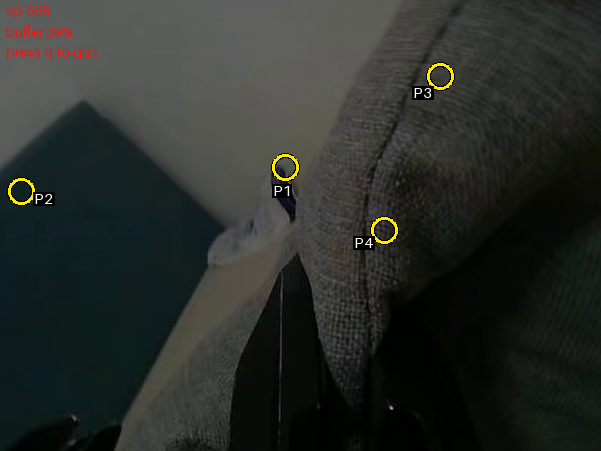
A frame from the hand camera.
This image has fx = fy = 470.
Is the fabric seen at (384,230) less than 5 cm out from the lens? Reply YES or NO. NO
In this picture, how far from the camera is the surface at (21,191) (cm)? 94.3 cm
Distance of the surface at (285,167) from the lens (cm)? 97.2 cm
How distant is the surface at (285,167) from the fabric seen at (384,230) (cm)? 91.3 cm
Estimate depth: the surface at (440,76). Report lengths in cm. 6.6 cm
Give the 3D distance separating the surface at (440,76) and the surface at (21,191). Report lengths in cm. 106.2 cm
